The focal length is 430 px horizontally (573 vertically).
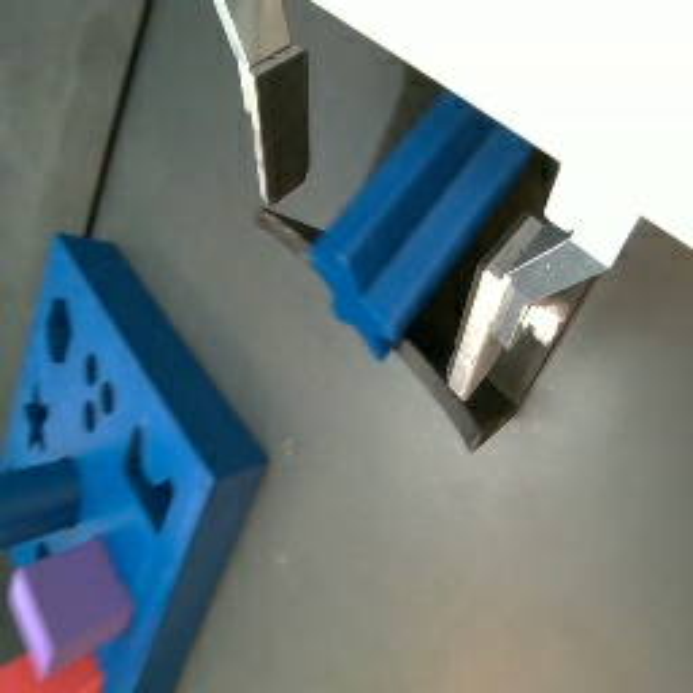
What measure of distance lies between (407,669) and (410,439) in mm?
97

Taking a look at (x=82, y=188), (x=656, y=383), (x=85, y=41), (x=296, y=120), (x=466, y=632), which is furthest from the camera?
(x=82, y=188)

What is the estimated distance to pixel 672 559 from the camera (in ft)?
0.569

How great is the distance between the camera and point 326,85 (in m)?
0.262

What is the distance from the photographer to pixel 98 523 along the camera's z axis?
1.017 ft

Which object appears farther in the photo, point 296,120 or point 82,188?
point 82,188

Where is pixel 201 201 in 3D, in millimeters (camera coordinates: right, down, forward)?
(-104, -85, 322)

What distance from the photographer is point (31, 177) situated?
37.3 centimetres

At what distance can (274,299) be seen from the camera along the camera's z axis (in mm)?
284

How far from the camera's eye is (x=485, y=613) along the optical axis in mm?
213

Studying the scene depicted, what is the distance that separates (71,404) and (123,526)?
0.091 metres

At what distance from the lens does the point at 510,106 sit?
74mm

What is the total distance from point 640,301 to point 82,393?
35.5cm

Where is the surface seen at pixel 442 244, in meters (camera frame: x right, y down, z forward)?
(0.038, -0.029, 0.154)

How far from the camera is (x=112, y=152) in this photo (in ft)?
1.258

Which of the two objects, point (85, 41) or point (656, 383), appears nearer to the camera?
point (656, 383)

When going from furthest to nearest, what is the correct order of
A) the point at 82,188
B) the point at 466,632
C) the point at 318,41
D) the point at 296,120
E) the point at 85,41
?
the point at 82,188, the point at 85,41, the point at 318,41, the point at 466,632, the point at 296,120

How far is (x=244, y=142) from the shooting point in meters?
0.298

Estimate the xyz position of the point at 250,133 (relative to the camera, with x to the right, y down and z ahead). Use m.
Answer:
(-0.062, -0.113, 0.296)

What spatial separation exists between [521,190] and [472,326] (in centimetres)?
10.7

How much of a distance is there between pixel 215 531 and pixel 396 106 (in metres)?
0.226

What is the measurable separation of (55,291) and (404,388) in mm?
292

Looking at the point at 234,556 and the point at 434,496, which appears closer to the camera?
the point at 434,496
